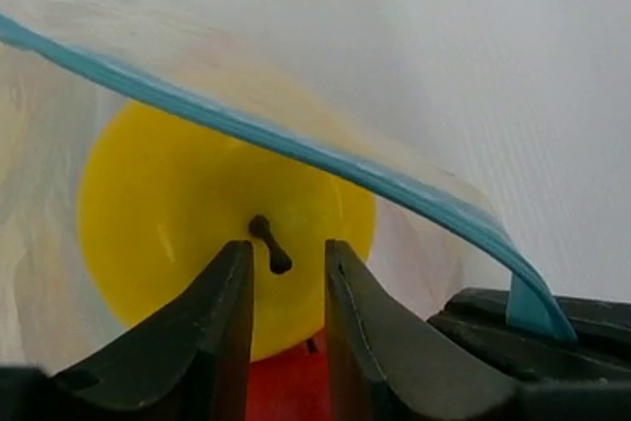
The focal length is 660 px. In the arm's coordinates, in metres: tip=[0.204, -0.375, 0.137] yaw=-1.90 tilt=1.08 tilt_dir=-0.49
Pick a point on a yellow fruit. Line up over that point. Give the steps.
Yellow fruit: at (173, 220)
Where the gripper would land: (264, 259)
Gap right in the picture ≈ -0.023 m
Gap up in the picture ≈ 0.010 m
Picture right, in the arm's axes = (cos(yaw), sin(yaw)) = (cos(-1.90), sin(-1.90)) = (-0.323, -0.946)
Picture up, in the arm's axes = (-sin(yaw), cos(yaw)) = (0.946, -0.323)
Move = gap right × picture right + gap up × picture up = -0.023 × (-0.323, -0.946) + 0.010 × (0.946, -0.323) = (0.017, 0.019) m
New position = tip + move = (0.204, -0.375) + (0.017, 0.019) = (0.221, -0.356) m
Distance to move = √(0.017² + 0.019²) = 0.025 m
Lined up before the move (within 0.02 m)? 0.025 ≥ 0.02, so no
